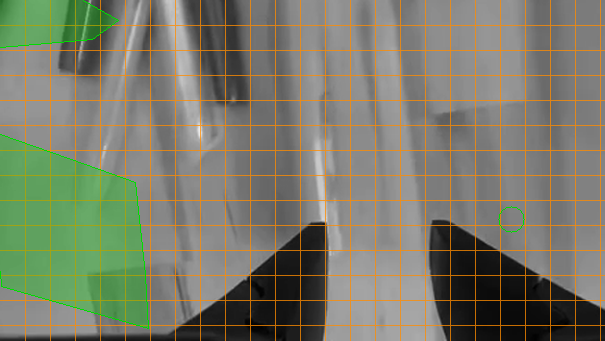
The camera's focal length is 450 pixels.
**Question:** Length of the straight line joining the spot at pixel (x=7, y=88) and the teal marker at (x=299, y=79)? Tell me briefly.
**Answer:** ~12.2 cm

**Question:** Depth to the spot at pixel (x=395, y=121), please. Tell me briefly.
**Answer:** Close to 16.4 cm.

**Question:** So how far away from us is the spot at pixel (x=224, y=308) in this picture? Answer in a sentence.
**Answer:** The depth is 6.7 cm.

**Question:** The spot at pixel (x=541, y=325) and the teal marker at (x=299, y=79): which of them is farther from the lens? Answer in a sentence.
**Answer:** The teal marker at (x=299, y=79) is more distant.

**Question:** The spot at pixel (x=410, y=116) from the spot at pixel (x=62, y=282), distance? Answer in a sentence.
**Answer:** The distance is about 15.6 cm.

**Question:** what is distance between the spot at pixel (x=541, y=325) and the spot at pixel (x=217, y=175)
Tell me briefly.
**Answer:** Roughly 13.6 cm in a straight line.

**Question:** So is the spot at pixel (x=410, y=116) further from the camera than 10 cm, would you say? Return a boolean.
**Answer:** True

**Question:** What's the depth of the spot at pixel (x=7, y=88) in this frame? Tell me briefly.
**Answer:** Approximately 18.7 cm.

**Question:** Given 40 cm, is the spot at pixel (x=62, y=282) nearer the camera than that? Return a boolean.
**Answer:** True

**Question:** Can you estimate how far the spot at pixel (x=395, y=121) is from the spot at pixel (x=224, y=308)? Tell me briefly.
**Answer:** Estimated: 11.4 cm.

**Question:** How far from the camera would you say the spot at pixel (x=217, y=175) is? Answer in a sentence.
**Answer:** The depth is 17.7 cm.

